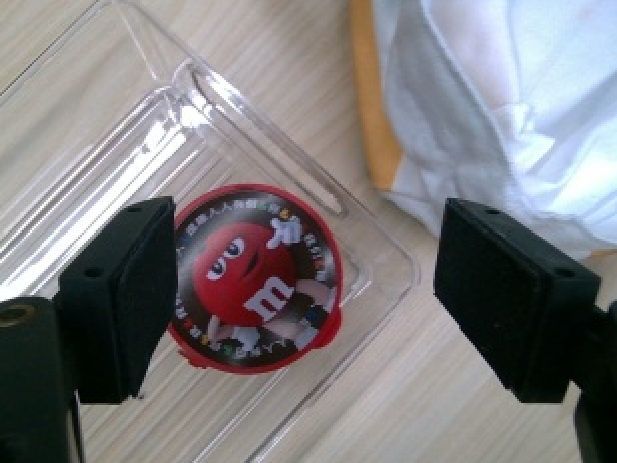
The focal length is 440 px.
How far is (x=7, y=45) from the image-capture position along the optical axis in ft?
0.75

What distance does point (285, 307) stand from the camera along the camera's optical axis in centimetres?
14.5

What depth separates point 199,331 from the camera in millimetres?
142

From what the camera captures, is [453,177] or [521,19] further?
[521,19]

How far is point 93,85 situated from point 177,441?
19.4 cm

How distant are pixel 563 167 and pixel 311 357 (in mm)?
151

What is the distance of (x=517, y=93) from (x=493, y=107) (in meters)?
0.01

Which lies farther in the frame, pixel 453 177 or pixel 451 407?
pixel 451 407

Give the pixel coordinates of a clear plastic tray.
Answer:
(105, 19)

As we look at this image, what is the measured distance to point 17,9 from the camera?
23.1 cm

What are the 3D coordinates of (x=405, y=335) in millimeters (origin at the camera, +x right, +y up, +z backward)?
(50, -54, -230)

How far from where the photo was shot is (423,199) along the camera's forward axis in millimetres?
185

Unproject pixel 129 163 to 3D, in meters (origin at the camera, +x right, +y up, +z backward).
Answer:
(-0.097, 0.037, -0.228)

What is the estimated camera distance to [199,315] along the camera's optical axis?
0.465 ft

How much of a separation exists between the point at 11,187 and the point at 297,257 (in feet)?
0.58

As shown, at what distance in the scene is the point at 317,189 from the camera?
0.764ft

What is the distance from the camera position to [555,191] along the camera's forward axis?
0.21 meters

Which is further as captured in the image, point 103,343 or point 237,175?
point 237,175
